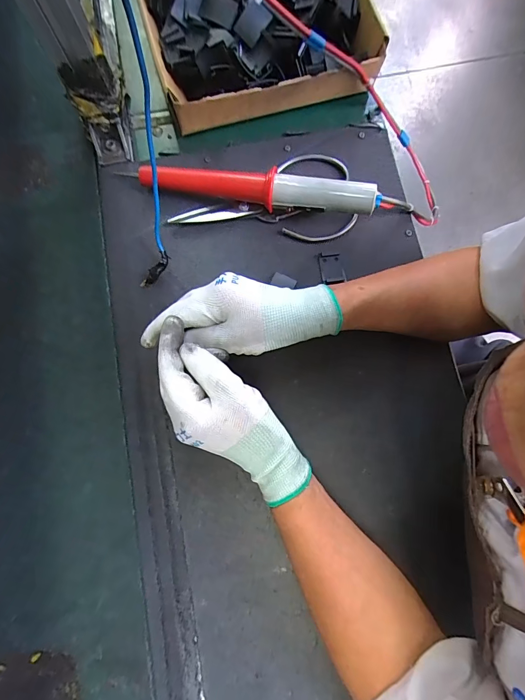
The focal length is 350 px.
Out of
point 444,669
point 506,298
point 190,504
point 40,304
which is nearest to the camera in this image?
point 444,669

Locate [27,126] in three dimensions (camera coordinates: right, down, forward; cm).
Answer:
(-29.1, -27.7, 43.8)

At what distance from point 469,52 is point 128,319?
7.236ft

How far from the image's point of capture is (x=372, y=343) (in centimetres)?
36.1

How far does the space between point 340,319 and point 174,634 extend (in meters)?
0.319

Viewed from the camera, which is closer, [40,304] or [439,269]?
[439,269]

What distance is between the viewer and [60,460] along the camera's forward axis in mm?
349

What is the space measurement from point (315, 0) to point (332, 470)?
503mm

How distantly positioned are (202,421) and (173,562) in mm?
156

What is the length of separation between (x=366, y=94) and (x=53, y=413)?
50.8 centimetres

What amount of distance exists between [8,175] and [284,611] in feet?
1.841

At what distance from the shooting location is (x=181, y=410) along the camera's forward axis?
276 millimetres

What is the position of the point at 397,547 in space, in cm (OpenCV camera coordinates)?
(12.9, 18.9, 33.8)

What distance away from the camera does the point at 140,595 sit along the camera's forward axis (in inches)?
12.69

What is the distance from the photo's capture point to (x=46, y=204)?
1.336 feet

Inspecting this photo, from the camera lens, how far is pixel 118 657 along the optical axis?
0.316 metres

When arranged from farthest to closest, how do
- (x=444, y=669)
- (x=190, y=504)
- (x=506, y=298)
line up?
(x=190, y=504) → (x=506, y=298) → (x=444, y=669)

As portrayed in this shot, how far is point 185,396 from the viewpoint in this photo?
0.912 ft

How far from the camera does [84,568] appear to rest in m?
0.330

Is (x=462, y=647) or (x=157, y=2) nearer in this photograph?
(x=462, y=647)

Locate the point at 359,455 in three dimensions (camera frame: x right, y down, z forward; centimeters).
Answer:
(9.6, 10.5, 35.1)

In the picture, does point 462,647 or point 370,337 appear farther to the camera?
point 370,337

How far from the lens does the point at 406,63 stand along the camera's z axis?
1612mm
